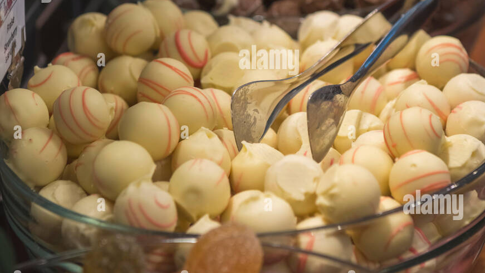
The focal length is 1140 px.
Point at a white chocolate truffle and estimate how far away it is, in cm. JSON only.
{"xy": [49, 218], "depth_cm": 49.4}
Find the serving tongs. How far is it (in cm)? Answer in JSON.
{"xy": [333, 96], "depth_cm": 56.3}
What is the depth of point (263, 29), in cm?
63.7
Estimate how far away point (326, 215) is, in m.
0.497
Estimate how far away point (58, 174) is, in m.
0.531
